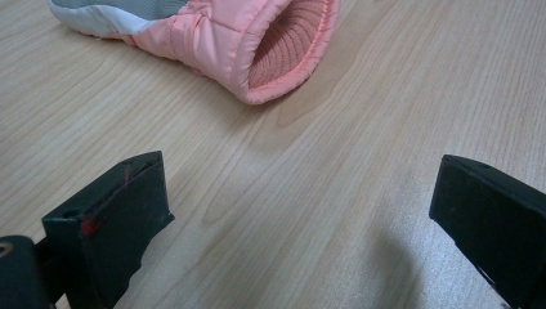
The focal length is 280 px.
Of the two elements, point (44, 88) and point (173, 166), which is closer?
point (173, 166)

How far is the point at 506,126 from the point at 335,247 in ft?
0.339

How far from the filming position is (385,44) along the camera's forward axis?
17.1 cm

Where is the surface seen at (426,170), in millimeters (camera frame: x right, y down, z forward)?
(68, 7, 123)

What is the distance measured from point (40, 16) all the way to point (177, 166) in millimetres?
200

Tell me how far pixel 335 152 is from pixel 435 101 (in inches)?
2.46

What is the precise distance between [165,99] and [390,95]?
0.409 ft

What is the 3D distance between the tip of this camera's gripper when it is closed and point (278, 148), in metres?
0.025

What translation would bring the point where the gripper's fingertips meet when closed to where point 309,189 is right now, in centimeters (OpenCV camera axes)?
(0.6, 0.8, 0.9)

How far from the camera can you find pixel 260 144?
138mm

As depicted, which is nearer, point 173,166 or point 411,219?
point 411,219

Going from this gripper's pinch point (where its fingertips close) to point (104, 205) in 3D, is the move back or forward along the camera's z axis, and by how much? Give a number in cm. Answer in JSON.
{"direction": "back", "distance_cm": 5.2}

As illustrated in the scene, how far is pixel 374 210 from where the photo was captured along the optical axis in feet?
0.379

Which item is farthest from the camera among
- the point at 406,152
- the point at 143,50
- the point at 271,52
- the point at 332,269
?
the point at 143,50

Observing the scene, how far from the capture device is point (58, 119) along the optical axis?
158 mm

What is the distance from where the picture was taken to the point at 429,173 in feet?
0.403

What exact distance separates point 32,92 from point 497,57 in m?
0.278

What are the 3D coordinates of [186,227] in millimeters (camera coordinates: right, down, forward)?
(-37, 31, 118)

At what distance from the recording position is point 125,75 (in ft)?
0.570

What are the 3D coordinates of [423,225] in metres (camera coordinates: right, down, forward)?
(0.060, 0.028, 0.111)

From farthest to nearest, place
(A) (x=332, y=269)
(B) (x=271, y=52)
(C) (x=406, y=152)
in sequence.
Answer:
(B) (x=271, y=52), (C) (x=406, y=152), (A) (x=332, y=269)

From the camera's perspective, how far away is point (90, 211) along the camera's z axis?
58mm

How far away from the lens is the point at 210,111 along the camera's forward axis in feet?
0.499

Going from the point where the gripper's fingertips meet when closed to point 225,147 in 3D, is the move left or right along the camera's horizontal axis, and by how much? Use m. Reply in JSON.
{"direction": "left", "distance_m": 0.033}

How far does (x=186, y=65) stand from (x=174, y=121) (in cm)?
4.6

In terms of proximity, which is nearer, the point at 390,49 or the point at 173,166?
the point at 173,166

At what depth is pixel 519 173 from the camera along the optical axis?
0.120m
